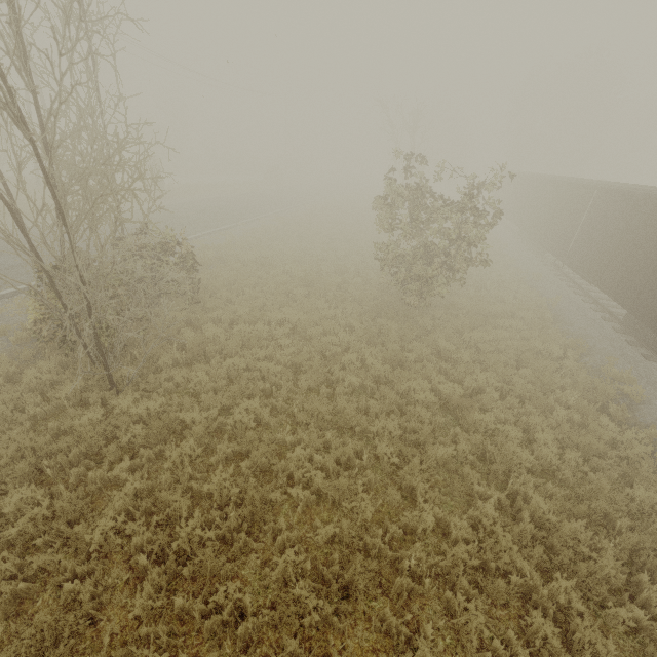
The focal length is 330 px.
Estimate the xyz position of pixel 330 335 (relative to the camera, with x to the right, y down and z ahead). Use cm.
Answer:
(5, 22, 1088)

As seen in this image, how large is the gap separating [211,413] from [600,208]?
59.1 ft

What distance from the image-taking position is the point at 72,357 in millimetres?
8617

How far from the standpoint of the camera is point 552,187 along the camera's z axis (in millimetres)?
20828

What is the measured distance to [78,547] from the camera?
4715 mm

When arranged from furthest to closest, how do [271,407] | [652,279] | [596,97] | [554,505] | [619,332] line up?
[596,97] > [619,332] > [652,279] > [271,407] > [554,505]

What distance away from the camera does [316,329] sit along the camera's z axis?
1053 centimetres

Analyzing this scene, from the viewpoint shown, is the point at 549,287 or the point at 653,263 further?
the point at 549,287

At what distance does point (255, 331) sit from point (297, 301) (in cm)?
321

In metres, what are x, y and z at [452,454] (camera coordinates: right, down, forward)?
(2.76, 2.81, 7.34)

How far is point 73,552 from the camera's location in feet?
16.0

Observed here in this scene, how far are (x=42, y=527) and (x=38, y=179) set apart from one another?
31538 mm

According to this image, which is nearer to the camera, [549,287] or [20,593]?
[20,593]

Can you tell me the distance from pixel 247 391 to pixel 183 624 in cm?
418

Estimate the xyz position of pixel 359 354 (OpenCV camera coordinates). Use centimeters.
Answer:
(95, 80, 998)

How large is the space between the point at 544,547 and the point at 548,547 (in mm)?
303

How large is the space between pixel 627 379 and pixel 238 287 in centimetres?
1325

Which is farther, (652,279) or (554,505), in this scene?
(652,279)

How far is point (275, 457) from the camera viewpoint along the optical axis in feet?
21.4

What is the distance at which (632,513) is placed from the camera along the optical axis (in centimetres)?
651

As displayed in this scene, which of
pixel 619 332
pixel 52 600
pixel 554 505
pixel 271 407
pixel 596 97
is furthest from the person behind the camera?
pixel 596 97
